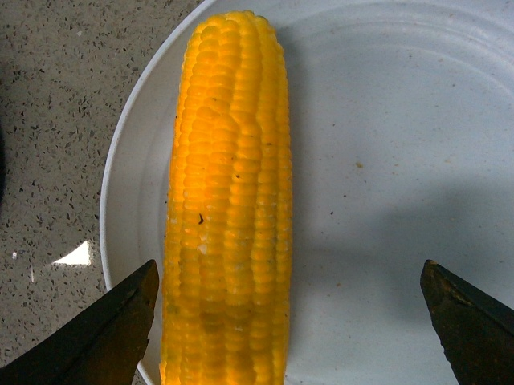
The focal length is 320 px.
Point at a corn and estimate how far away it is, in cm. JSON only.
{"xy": [227, 245], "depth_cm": 10.1}
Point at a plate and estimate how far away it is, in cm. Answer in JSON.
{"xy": [402, 84], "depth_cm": 13.2}
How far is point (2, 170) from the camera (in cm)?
17.5
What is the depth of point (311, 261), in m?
0.142
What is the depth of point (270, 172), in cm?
10.6
